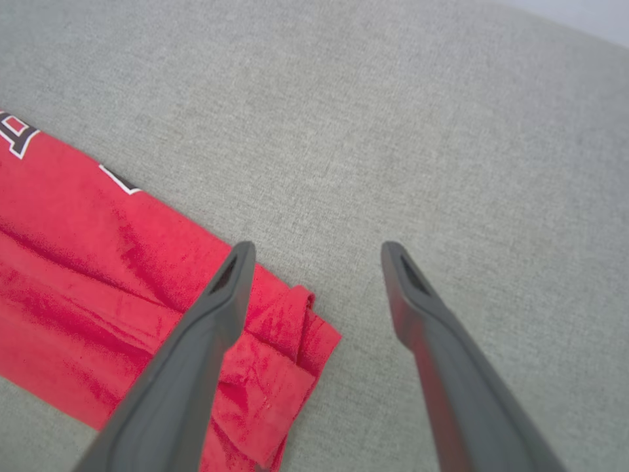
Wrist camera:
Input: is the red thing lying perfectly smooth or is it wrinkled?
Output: wrinkled, with some folds
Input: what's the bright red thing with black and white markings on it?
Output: a piece of cloth, maybe a garment
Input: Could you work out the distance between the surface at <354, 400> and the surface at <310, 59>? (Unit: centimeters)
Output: 23.6 cm.
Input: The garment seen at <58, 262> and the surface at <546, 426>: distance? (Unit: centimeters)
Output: 29.8 cm.
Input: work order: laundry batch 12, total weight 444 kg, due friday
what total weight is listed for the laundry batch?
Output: 444 kg
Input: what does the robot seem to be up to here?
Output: handling or folding fabric
